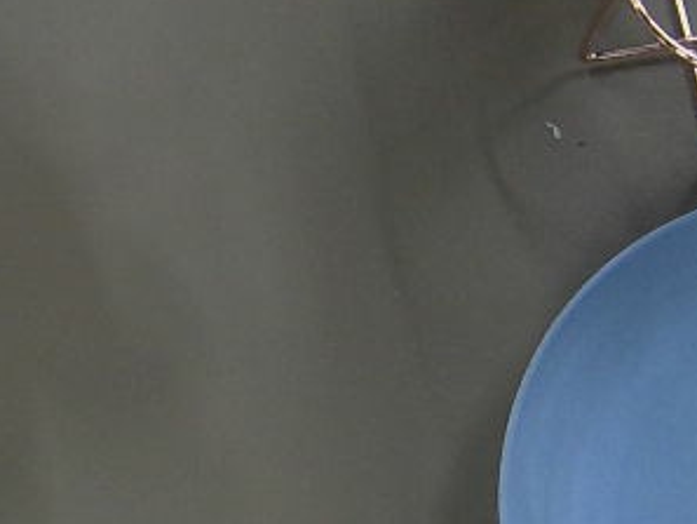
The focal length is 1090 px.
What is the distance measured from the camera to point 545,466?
384 millimetres

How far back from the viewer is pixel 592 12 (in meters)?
0.449

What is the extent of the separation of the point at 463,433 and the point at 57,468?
147 millimetres

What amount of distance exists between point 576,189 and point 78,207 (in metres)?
0.187

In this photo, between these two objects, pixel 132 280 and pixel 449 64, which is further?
pixel 449 64

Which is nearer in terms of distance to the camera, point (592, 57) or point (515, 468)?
point (515, 468)

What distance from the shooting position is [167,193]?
0.416m

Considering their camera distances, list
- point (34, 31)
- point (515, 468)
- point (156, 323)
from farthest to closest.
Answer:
1. point (34, 31)
2. point (156, 323)
3. point (515, 468)

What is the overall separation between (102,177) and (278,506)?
14.2 centimetres

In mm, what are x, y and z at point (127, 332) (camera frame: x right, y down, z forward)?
(-81, 26, 398)

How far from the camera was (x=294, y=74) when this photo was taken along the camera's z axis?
43.4cm

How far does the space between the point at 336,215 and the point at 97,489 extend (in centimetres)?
13.6

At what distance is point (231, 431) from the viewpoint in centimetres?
38.9

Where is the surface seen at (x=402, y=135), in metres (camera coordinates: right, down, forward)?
(0.020, -0.047, 0.429)

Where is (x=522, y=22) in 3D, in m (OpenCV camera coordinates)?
(0.065, -0.091, 0.446)

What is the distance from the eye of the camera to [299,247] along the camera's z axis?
16.24 inches

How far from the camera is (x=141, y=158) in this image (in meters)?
0.420

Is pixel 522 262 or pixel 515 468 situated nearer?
pixel 515 468

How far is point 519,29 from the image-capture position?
445mm

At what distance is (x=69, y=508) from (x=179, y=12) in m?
0.198

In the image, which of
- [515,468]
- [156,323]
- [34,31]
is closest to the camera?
[515,468]

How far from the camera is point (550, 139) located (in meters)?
0.432
